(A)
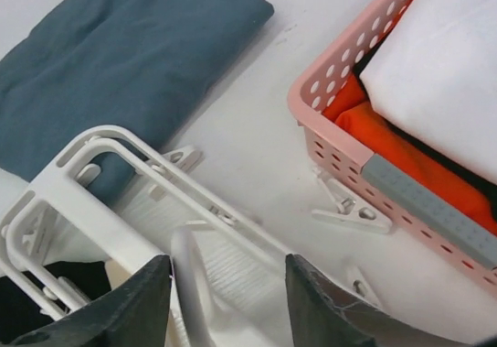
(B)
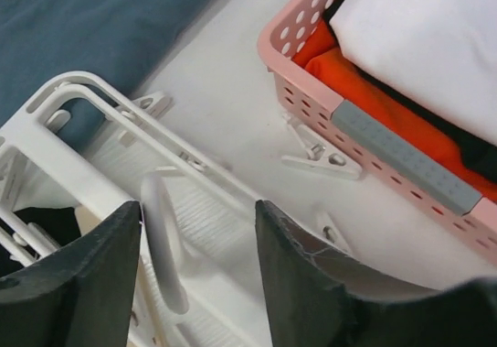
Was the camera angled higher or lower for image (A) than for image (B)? higher
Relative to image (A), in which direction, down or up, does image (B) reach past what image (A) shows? down
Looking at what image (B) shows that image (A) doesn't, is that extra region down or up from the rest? down
